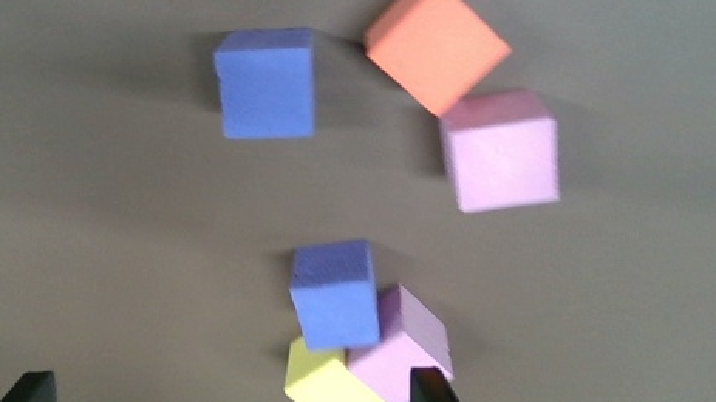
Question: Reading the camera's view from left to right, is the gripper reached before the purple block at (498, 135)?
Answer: yes

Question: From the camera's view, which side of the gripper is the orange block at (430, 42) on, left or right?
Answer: right

